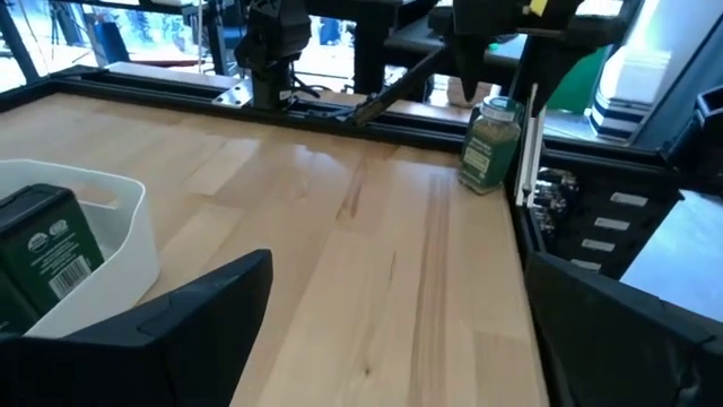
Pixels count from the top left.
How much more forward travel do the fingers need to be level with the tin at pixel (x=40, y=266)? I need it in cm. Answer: 11.9 cm
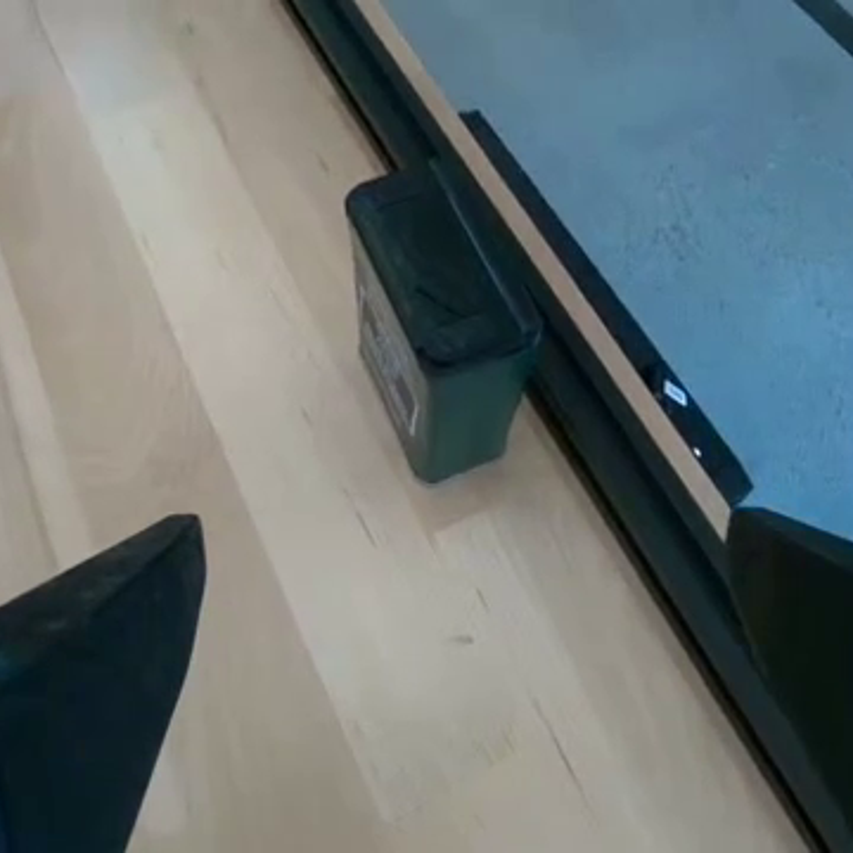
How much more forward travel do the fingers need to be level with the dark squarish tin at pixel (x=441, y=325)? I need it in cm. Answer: 8.1 cm
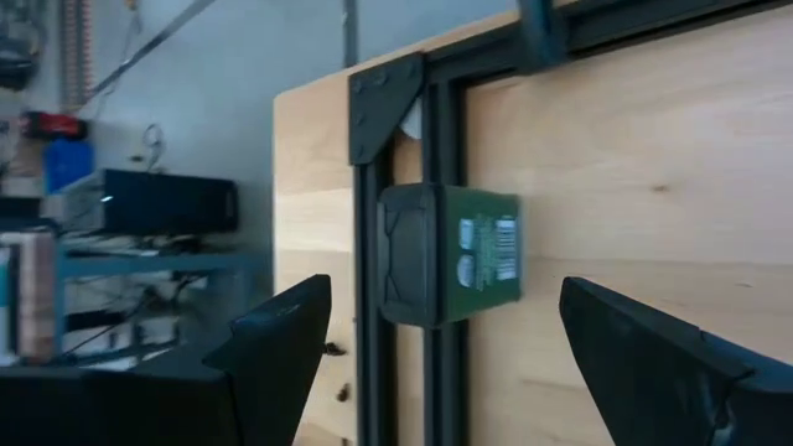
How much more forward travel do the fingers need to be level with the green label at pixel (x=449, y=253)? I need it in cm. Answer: 5.0 cm
